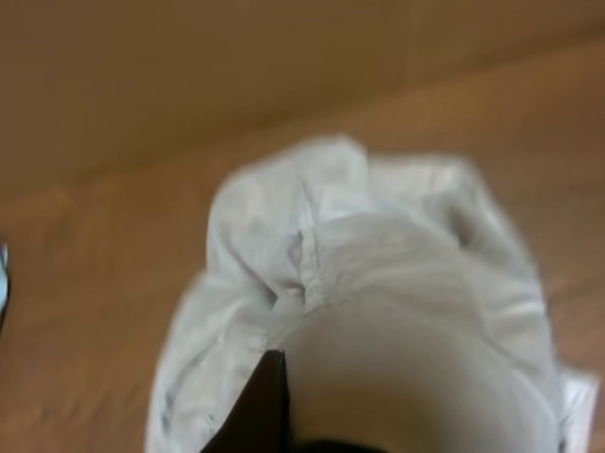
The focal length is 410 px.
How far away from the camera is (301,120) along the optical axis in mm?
469

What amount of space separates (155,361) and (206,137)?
249 millimetres

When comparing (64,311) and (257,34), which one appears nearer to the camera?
(257,34)

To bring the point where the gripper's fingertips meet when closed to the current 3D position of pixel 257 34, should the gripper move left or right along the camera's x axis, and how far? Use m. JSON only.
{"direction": "left", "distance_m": 0.036}

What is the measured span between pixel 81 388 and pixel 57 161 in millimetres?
243

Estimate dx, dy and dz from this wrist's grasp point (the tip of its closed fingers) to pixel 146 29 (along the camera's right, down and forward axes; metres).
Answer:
(-0.119, -0.186, 0.218)

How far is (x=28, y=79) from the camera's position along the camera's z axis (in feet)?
1.087

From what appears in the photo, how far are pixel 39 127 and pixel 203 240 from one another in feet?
0.625

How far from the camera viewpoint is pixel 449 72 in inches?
18.10

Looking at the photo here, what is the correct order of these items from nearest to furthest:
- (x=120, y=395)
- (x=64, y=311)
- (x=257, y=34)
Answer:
1. (x=257, y=34)
2. (x=120, y=395)
3. (x=64, y=311)

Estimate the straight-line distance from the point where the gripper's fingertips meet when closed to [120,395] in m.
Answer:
0.367

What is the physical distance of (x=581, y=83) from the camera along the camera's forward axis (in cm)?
43.5

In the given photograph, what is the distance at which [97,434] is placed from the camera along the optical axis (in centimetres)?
38.1

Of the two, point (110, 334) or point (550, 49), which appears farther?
point (550, 49)

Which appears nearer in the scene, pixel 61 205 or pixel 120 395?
pixel 120 395

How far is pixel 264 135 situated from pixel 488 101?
0.817 feet

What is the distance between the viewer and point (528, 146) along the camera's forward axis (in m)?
0.419

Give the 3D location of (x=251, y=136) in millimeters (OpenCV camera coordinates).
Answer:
(-59, -104, 471)

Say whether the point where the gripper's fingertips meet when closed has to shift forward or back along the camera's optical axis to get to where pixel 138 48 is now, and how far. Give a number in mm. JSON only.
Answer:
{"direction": "forward", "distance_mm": 233}

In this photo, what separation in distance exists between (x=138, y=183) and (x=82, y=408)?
0.241 meters

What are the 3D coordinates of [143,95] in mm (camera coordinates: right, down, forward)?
(-149, -123, 381)

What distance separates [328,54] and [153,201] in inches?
9.70

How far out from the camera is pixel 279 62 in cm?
38.3

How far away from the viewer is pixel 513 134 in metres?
0.427

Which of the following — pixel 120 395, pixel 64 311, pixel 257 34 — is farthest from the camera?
pixel 64 311

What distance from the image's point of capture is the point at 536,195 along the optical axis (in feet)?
1.315

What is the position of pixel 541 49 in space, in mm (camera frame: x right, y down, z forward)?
(267, -198, 456)
